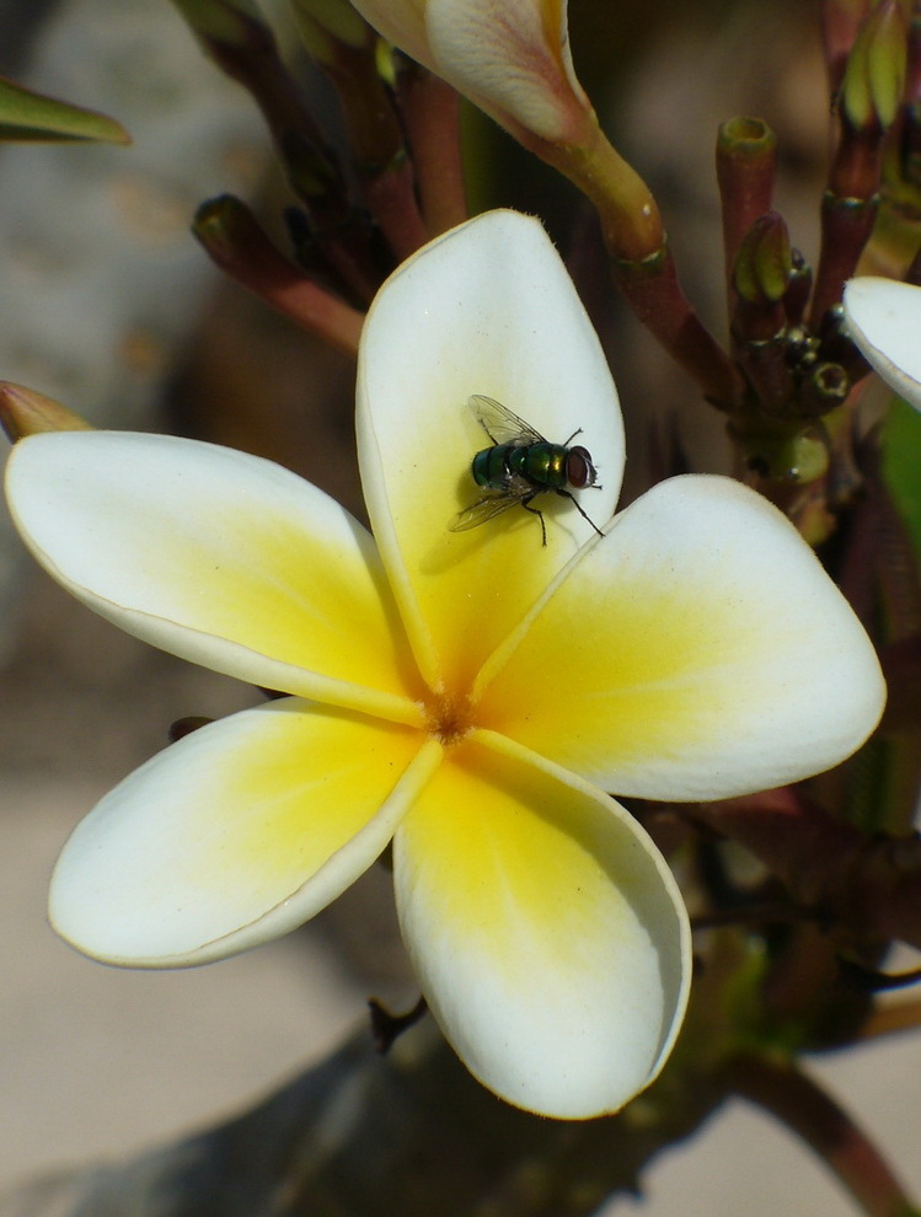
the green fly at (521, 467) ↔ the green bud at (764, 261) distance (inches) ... 1.1
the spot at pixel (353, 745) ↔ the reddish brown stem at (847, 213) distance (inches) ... 2.4
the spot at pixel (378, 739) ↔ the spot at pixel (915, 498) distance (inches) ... 2.8
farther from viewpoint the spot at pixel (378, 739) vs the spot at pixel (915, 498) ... spot at pixel (915, 498)
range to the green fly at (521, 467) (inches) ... 5.5
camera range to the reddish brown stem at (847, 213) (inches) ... 6.2
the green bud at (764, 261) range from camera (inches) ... 6.0
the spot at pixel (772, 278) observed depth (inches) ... 6.0
